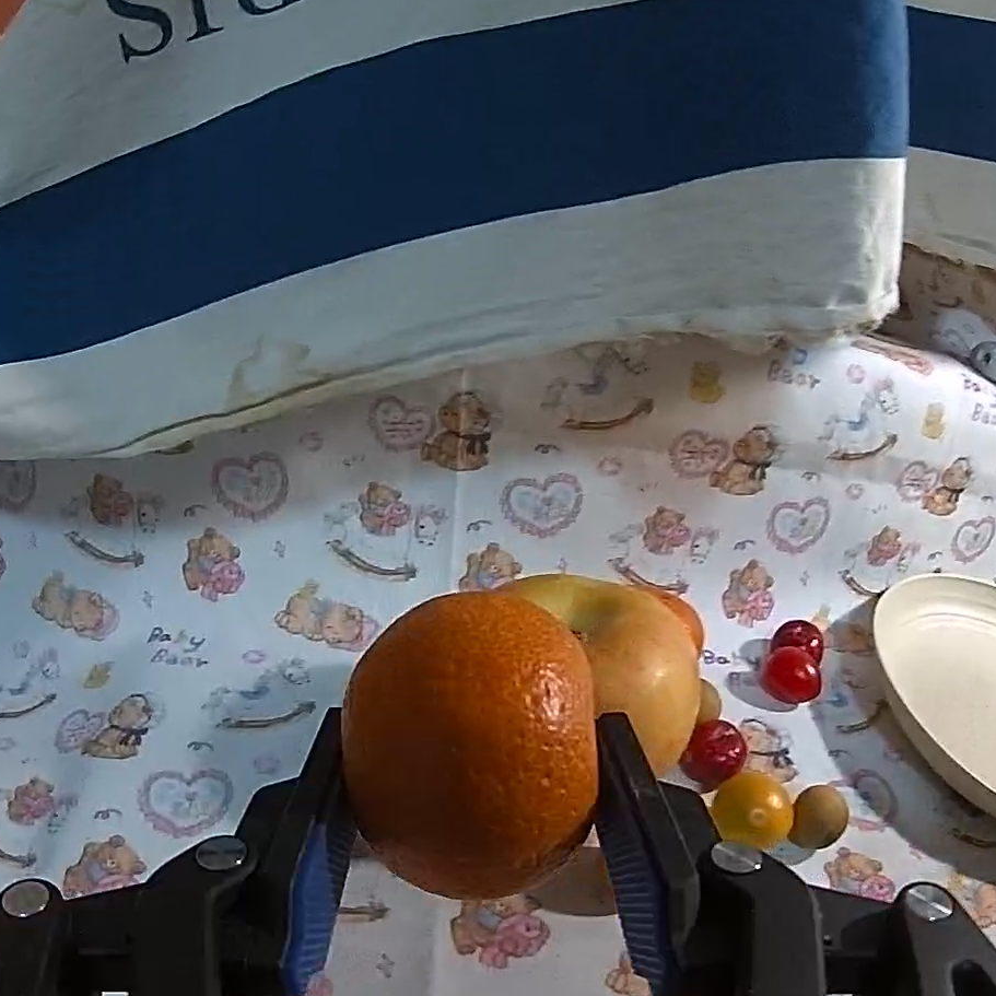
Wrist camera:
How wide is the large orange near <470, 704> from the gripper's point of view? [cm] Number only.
3.7
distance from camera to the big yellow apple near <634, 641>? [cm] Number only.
19.1
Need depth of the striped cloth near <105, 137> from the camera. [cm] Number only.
16.5
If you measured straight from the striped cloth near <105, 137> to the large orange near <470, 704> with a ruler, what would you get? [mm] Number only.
211
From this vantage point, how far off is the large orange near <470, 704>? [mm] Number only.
89
